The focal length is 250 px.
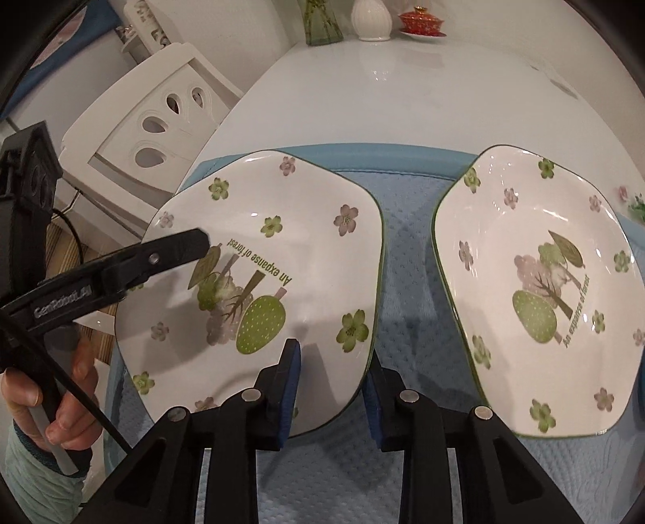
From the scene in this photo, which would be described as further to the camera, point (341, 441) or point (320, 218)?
point (320, 218)

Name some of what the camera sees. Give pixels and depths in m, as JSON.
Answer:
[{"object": "blue mat", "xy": [407, 250], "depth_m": 0.133}]

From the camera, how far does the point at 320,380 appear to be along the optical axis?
10.7 centimetres

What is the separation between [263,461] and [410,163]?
210 millimetres

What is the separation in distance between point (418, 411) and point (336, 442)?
6.0 centimetres

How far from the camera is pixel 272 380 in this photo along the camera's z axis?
87 millimetres

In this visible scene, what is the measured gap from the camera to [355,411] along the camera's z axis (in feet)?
0.36

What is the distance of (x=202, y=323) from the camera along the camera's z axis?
0.487ft

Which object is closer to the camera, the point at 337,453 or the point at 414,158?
the point at 337,453

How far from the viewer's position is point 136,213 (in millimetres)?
241

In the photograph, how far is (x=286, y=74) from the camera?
0.972 ft

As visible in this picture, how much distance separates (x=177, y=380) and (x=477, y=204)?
211 mm

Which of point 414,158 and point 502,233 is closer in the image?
point 502,233

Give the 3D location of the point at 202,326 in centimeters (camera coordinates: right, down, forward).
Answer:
(-8.0, 2.6, 14.8)

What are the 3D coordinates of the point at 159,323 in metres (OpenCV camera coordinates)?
(-0.119, 0.027, 0.149)

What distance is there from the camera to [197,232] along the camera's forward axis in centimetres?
12.4

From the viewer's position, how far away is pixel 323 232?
0.466ft

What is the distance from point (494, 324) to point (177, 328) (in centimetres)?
19.6
